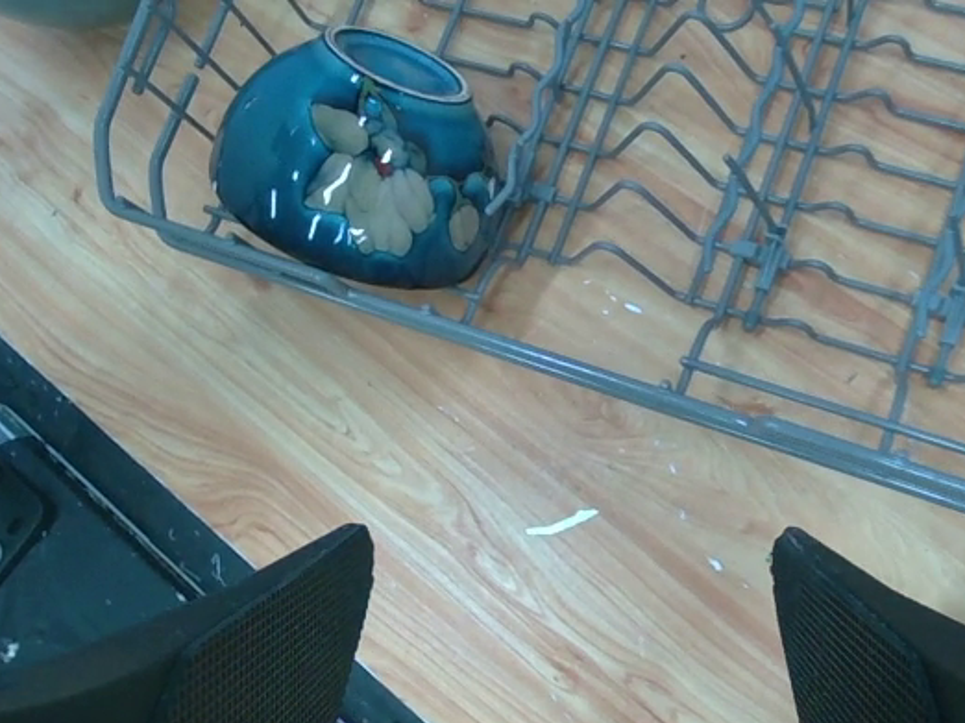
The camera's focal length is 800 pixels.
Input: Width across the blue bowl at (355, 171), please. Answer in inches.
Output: 4.1in, roughly.
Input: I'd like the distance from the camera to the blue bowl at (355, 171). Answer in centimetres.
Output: Its depth is about 29.4cm.
